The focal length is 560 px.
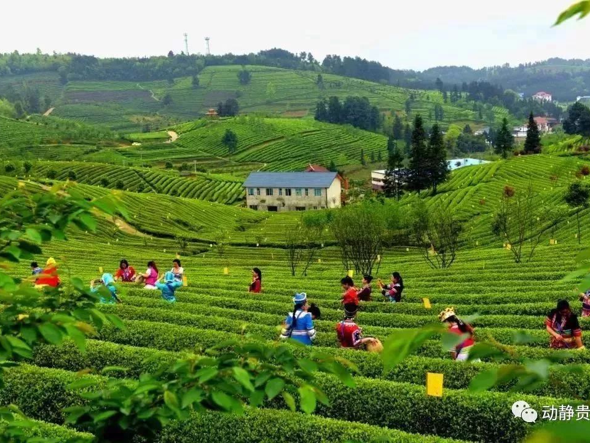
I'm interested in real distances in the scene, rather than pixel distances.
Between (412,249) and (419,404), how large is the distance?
33133 mm

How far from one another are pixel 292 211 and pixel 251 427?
6839cm

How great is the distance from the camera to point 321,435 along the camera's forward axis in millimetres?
7088

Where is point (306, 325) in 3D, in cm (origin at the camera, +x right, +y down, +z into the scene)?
(22, 192, 1035)

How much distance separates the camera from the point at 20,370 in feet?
31.6

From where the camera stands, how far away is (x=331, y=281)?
69.5 feet

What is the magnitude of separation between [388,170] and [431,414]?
59.7 metres

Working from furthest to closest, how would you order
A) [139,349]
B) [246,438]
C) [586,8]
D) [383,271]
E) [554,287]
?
1. [383,271]
2. [554,287]
3. [139,349]
4. [246,438]
5. [586,8]

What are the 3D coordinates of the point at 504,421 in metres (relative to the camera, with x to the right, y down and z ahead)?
(2.79, 2.66, 7.41)

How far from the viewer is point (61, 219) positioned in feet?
11.0

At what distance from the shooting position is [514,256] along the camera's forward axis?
23.9 meters

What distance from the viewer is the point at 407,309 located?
45.3 ft

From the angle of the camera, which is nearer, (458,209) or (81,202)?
(81,202)

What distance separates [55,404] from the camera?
8896mm

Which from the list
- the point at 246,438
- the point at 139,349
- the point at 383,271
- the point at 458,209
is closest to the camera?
the point at 246,438

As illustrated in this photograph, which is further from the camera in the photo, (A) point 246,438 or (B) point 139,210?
(B) point 139,210

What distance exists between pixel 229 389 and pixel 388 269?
80.7ft

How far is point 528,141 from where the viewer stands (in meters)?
69.2

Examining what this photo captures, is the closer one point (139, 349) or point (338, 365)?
point (338, 365)

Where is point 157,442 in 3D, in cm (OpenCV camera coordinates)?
(-192, 307, 776)

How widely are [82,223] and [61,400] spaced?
6711 mm

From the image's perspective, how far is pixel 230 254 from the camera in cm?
4165

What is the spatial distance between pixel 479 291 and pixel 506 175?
41.3 m
